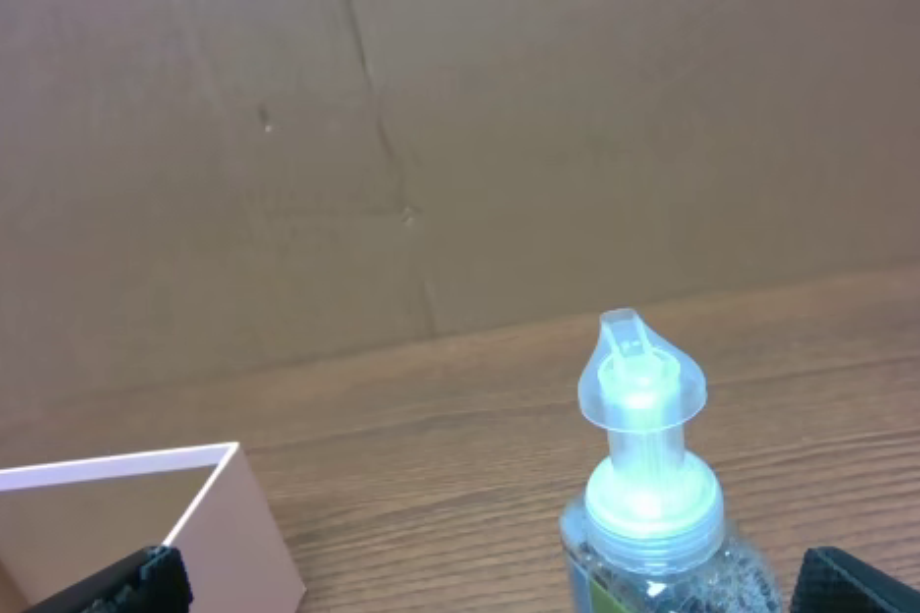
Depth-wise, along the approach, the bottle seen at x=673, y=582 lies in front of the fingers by 7.2 centimeters.
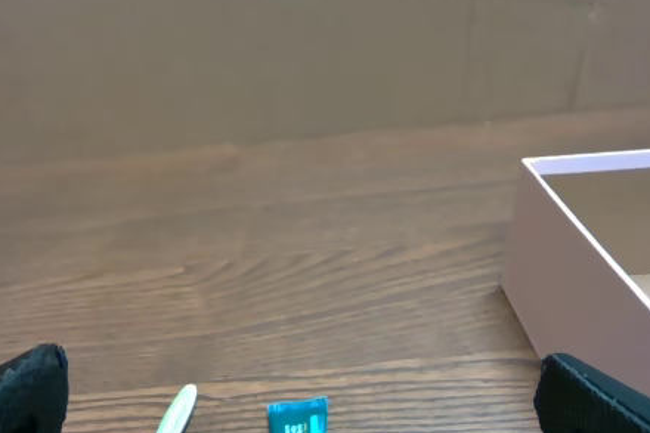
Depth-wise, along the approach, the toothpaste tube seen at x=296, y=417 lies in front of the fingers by 11.2 centimeters.
